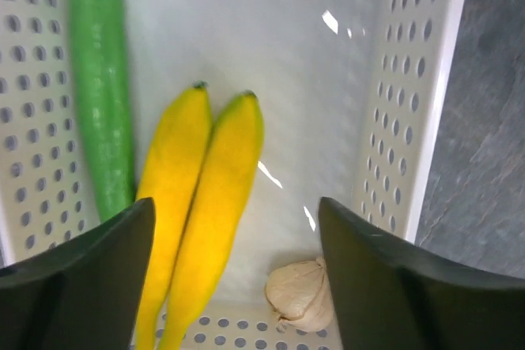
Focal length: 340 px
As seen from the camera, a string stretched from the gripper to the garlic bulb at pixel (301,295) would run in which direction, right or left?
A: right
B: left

A

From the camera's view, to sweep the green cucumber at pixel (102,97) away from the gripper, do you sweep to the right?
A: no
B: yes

A

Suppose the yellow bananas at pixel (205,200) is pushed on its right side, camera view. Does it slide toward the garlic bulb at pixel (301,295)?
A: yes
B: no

B

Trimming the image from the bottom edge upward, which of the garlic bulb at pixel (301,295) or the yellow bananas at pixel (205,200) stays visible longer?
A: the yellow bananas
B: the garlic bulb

A

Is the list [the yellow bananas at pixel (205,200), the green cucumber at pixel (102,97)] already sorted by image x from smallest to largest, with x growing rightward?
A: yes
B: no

B

